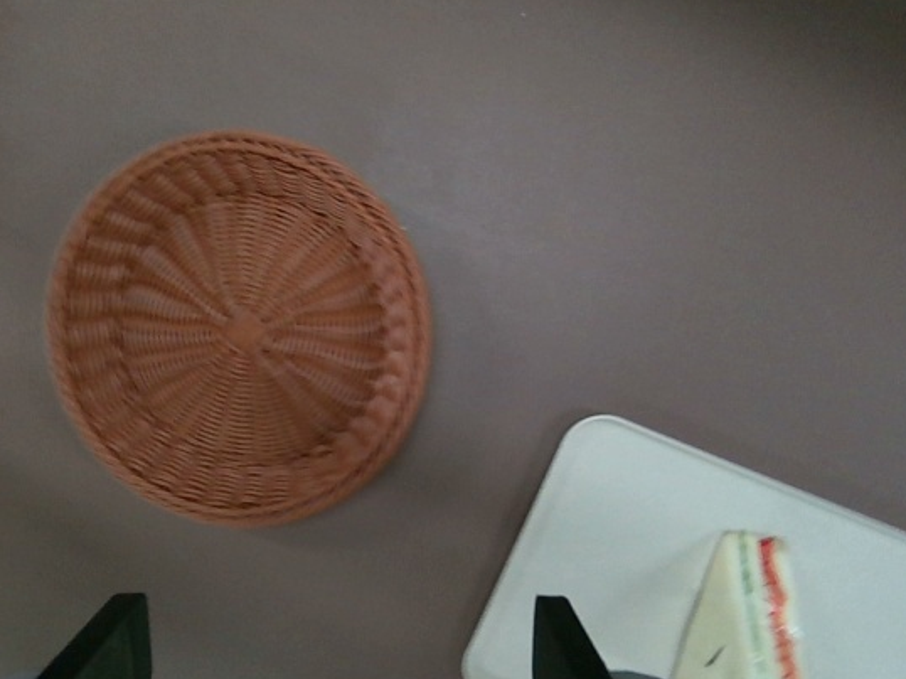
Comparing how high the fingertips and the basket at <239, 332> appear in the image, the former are lower.
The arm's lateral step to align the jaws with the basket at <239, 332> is 111 mm to the left.
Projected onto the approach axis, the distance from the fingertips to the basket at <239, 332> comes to 374 mm.
